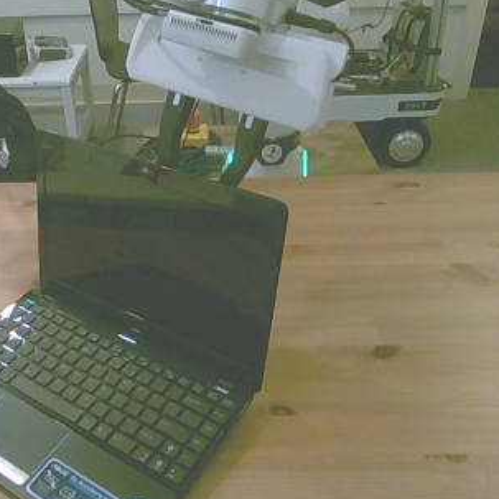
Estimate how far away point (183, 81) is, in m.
0.593
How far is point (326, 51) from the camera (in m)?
0.533
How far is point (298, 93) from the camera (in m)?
0.545
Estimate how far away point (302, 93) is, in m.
0.544
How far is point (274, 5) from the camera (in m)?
0.542
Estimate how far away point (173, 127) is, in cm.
60.9
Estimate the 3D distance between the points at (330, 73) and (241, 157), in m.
0.105
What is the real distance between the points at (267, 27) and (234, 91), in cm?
6.1
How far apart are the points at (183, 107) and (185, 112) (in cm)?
0.8
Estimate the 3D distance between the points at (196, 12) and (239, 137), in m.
0.118
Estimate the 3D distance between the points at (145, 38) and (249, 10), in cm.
11.3
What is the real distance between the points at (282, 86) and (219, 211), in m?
0.127
